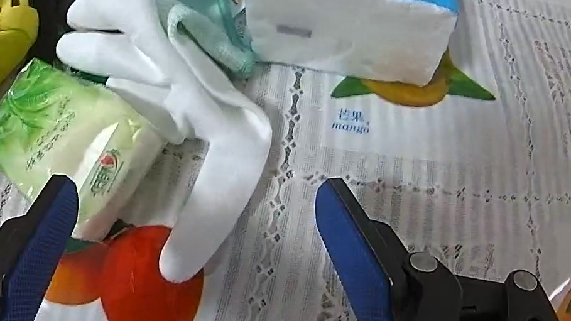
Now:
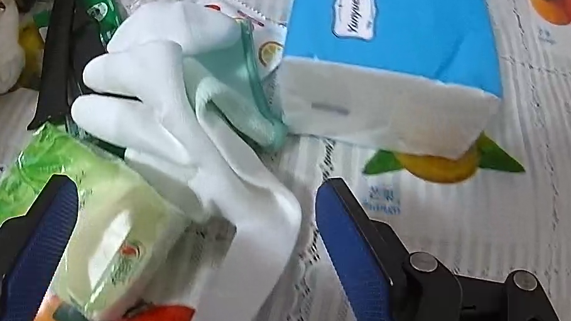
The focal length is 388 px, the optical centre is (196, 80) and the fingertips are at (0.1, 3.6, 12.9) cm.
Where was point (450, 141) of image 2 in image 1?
[414, 64]
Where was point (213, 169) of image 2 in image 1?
[185, 85]
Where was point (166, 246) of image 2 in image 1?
[144, 165]
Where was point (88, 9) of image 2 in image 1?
out of view
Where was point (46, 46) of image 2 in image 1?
[33, 0]
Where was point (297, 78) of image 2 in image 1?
out of view
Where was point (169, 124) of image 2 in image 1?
[143, 44]
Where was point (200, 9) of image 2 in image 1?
out of view
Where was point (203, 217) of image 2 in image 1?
[179, 138]
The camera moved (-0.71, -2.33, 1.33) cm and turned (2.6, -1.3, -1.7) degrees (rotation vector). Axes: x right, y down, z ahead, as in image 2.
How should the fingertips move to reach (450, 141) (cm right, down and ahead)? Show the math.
In image 1: (414, 64)
Lens distortion: too large to triangulate
Estimated depth ≈ 13.8 cm
Right of the camera ≈ 10.8 cm
Down from the camera ≈ 2.6 cm
From the fingertips = (right, down, depth) - fingertips = (10.8, 2.6, 13.8) - (0.1, 3.6, 12.9) = (10.7, -1.0, 0.9) cm
Would the fingertips close on that exact spot? no
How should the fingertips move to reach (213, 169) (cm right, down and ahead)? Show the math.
In image 1: (185, 85)
Lens distortion: small
With the camera's turn undone = (185, 85) rotated by (-2.6, 1.3, 1.7) degrees = (193, 102)
Shift in y = 102 - 169 = -67 px
Pixels from centre = 102 - 80 = 22 px
Depth = (focal length × move down - pixels from centre × move ahead) / shift = (388 × (-2.33) - 22 × 1.33) / (-67) = (-904.04 - 29.26) / (-67) = -933.3 / (-67) = 13.9 cm
Right of the camera = (x - centre x) × depth / focal length = (213 - 196) × 13.9 / 388 = 0.6 cm
Down from the camera = (y - centre y) × depth / focal length = (169 - 80) × 13.9 / 388 = 3.2 cm
From the fingertips = (right, down, depth) - fingertips = (0.6, 3.2, 13.9) - (0.1, 3.6, 12.9) = (0.5, -0.4, 1.0) cm
Would the fingertips close on that exact spot? maybe
